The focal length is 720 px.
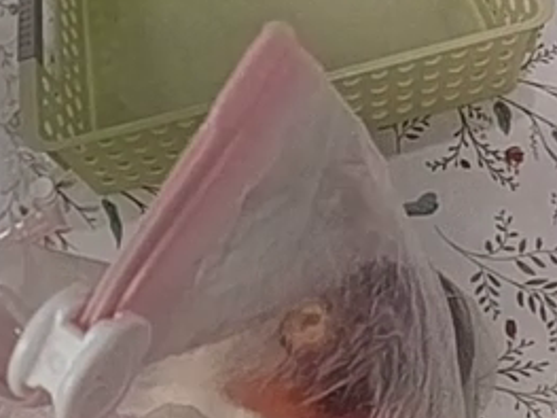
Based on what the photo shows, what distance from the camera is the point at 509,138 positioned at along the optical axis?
1.376ft

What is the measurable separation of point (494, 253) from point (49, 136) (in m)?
0.255

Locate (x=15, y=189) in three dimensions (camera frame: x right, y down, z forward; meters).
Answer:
(-0.171, -0.010, 0.452)

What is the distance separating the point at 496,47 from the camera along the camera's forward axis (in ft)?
1.205

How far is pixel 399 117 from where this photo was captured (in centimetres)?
42.6

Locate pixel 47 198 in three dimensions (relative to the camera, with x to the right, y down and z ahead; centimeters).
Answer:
(-14.6, -0.5, 44.2)

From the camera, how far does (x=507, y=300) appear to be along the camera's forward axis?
38.3cm

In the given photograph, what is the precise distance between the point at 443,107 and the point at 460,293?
0.112 meters

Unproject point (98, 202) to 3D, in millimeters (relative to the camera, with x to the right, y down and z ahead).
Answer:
(-112, -3, 441)

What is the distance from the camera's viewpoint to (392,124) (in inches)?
17.00

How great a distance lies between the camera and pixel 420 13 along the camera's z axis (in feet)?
1.510

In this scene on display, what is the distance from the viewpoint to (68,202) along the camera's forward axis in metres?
0.444

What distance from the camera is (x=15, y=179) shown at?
1.490 feet

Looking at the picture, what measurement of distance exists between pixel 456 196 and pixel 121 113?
0.218 metres

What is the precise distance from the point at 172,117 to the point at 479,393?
8.50 inches

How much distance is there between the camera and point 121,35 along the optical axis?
19.04 inches

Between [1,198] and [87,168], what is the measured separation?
0.093 meters
